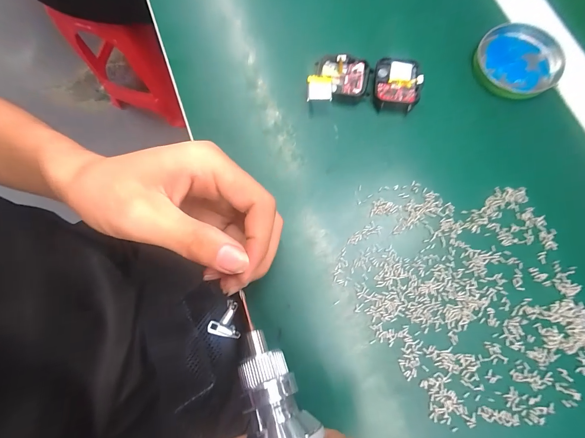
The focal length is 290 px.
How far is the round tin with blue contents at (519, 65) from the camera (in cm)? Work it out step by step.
Opposite edges: (473, 61), (565, 61)
Actual size ≈ 7.7 cm
Apparent size = 565 − 473 = 92 px
Distance = focal length × actual size / apparent size = 290 × 7.7 / 92 = 24.3 cm
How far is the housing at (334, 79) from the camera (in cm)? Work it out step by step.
Opposite edges: (306, 79), (369, 79)
Actual size ≈ 5.1 cm
Apparent size = 369 − 306 = 63 px
Distance = focal length × actual size / apparent size = 290 × 5.1 / 63 = 23.5 cm
